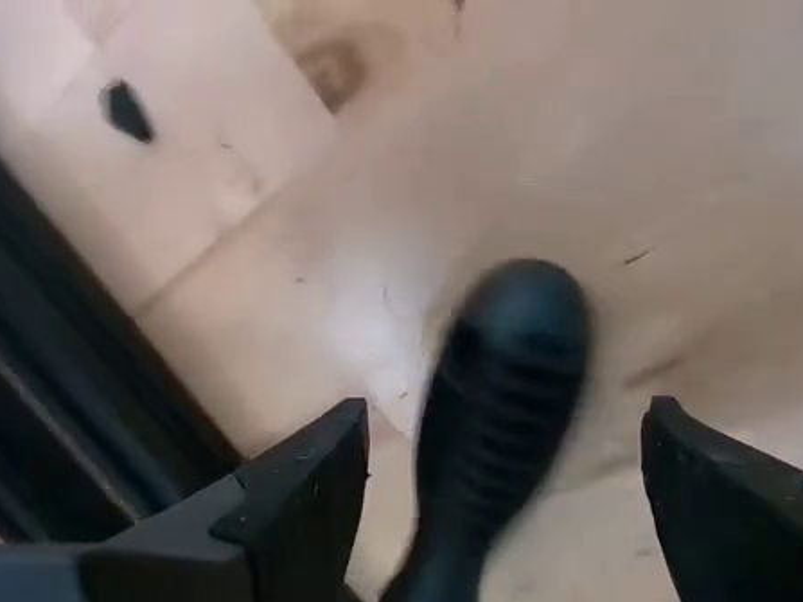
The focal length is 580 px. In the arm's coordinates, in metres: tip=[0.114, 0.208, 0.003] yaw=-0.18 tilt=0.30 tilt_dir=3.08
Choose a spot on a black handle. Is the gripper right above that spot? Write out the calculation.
Black handle: at (494, 423)
Spot straight below the gripper: (510, 424)
Gap right in the image ≈ -0.003 m
Gap up in the image ≈ -0.001 m
Image right, in the arm's axes = (cos(yaw), sin(yaw)) = (cos(-0.18), sin(-0.18)) = (0.984, -0.179)
Image up, in the arm's axes = (-sin(yaw), cos(yaw)) = (0.179, 0.984)
Move = gap right × image right + gap up × image up = -0.003 × (0.984, -0.179) + (-0.001) × (0.179, 0.984) = (-0.003, 0.000) m
Goal = tip + move = (0.114, 0.208) + (-0.003, 0.000) = (0.111, 0.208) m
Distance to move = √((-0.003)² + 0.000²) = 0.003 m
Lined up (within 0.02 m)? 0.003 < 0.02, so yes
